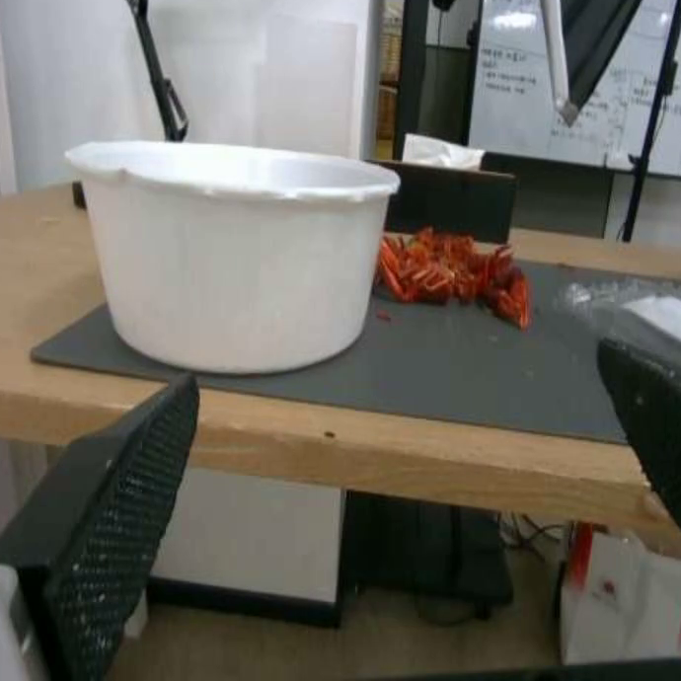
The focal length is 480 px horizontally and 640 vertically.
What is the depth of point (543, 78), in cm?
236.4
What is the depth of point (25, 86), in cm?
87.1
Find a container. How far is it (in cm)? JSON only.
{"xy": [238, 253], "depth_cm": 26.3}
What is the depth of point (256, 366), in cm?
29.5
